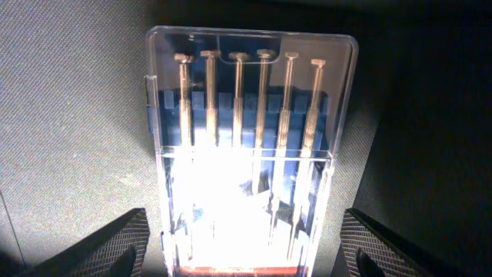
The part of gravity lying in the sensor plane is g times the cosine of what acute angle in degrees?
67
